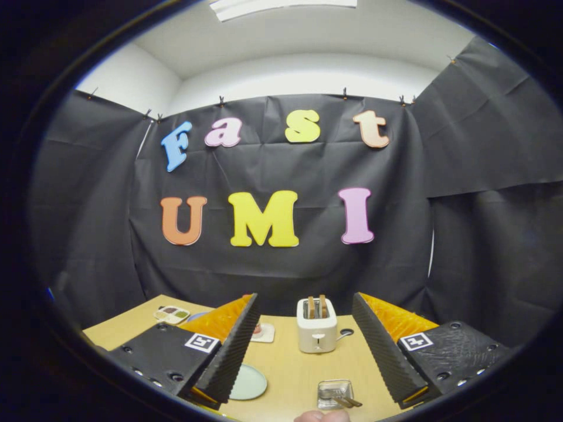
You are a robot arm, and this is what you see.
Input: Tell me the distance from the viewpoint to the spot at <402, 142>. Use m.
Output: Close to 0.783 m.
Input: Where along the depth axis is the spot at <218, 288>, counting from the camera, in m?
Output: I'd say 0.886 m.
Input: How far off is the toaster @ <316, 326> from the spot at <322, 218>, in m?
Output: About 0.560 m, straight-line.
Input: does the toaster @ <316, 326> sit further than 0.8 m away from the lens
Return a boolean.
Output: false
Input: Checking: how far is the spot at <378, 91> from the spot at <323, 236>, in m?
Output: roughly 1.158 m
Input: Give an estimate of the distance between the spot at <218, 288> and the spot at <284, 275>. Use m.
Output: approx 0.376 m
